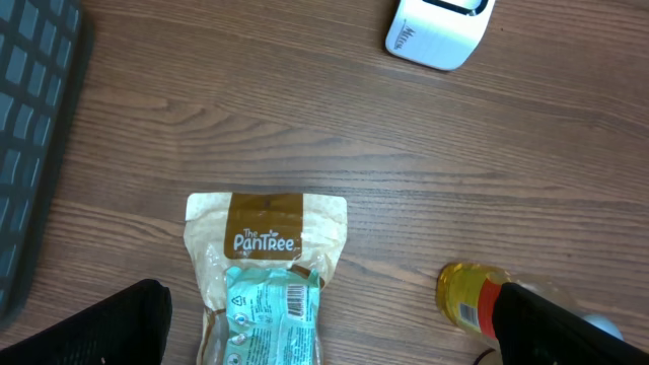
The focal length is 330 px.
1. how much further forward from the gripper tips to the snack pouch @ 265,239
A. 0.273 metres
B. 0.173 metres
B
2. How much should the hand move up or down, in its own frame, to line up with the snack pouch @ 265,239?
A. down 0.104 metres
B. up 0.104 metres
A
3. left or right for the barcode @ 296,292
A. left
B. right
A
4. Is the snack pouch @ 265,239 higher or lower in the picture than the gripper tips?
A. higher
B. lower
A
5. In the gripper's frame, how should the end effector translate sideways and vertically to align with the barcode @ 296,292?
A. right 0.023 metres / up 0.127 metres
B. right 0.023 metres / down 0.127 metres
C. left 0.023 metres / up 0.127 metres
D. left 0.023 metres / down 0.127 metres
D
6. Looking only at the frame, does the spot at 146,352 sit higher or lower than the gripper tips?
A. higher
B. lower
B
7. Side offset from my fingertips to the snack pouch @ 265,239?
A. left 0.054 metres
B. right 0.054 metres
A
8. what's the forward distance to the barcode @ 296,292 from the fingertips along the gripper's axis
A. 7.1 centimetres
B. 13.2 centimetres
B
